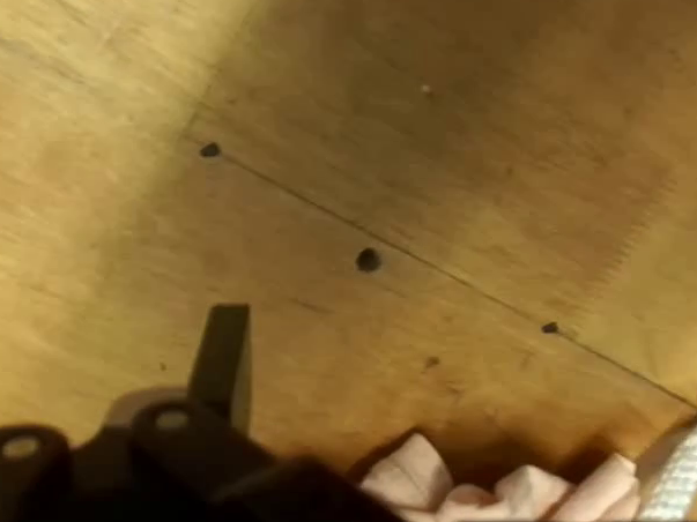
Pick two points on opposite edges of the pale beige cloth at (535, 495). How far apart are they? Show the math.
True size ≈ 10.8 cm
Endpoints: (365, 477), (638, 507)
Size in the image = √((638 − 365)² + (507 − 477)²) = 275 px
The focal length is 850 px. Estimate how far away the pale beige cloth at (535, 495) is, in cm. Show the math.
Distance from the camera = focal length × true size / size in the image = 850 × 10.8 / 275 = 33.4 cm
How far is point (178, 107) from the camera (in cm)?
28.5
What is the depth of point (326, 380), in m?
0.321
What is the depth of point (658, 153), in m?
0.313
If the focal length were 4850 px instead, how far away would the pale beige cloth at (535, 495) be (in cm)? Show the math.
Distance from the camera = focal length × true size / size in the image = 4850 × 10.8 / 275 = 190.5 cm
